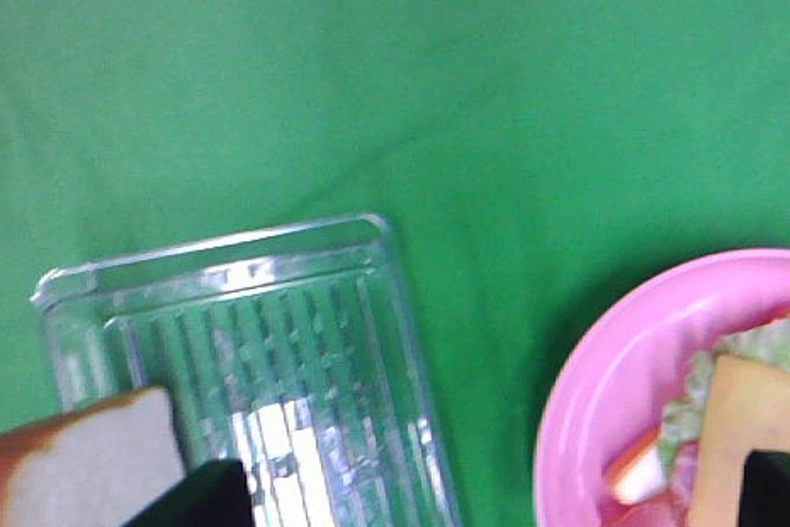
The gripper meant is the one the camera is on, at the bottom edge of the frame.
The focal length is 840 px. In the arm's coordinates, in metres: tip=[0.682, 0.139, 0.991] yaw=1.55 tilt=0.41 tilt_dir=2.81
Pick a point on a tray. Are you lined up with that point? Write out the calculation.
Tray: pixel (276, 332)
Spot straight below the gripper: (404, 379)
Offset right in the picture ~ -0.056 m
Offset up in the picture ~ 0.020 m
Picture right, in the arm's axes = (cos(yaw), sin(yaw)) = (cos(1.55), sin(1.55)) = (0.021, 1.000)
Picture up, in the arm's axes = (-sin(yaw), cos(yaw)) = (-1.000, 0.021)
Move = offset right * picture right + offset up * picture up = -0.056 * (0.021, 1.000) + 0.020 * (-1.000, 0.021) = (-0.021, -0.056) m
Target = tip + move = (0.682, 0.139) + (-0.021, -0.056) = (0.661, 0.083) m
Length of the move = sqrt((-0.021)**2 + (-0.056)**2) = 0.060 m
Lined up (within 0.02 m)? 0.060 >= 0.02, so no
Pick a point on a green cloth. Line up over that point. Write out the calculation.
Green cloth: pixel (573, 109)
Spot straight below the gripper: (404, 379)
Offset right in the picture ~ 0.075 m
Offset up in the picture ~ 0.125 m
Picture right, in the arm's axes = (cos(yaw), sin(yaw)) = (cos(1.55), sin(1.55)) = (0.021, 1.000)
Picture up, in the arm's axes = (-sin(yaw), cos(yaw)) = (-1.000, 0.021)
Move = offset right * picture right + offset up * picture up = 0.075 * (0.021, 1.000) + 0.125 * (-1.000, 0.021) = (-0.123, 0.078) m
Target = tip + move = (0.682, 0.139) + (-0.123, 0.078) = (0.559, 0.217) m
Length of the move = sqrt((-0.123)**2 + 0.078**2) = 0.146 m
Lined up already (within 0.02 m)? 0.146 >= 0.02, so no
